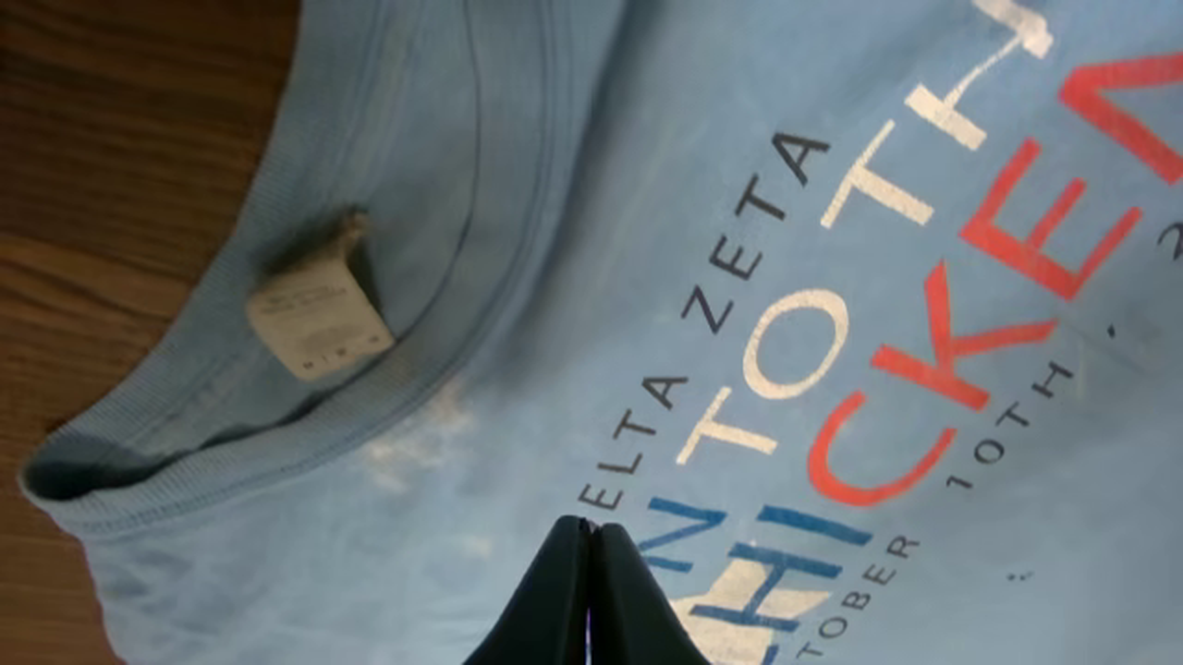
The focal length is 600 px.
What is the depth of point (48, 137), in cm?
12.6
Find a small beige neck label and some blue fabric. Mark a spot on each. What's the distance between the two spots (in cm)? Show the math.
Small beige neck label: at (318, 324), depth ~ 15.1 cm
Blue fabric: at (577, 146), depth ~ 14.4 cm
Gap across the image ~ 7.8 cm
Depth gap = 15.1 - 14.4 = 0.7 cm
Total distance = sqrt(gap across the image**2 + depth gap**2) = sqrt(7.8**2 + 0.7**2) = 7.8 cm
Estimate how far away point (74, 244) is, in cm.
13.7
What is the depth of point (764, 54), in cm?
14.0
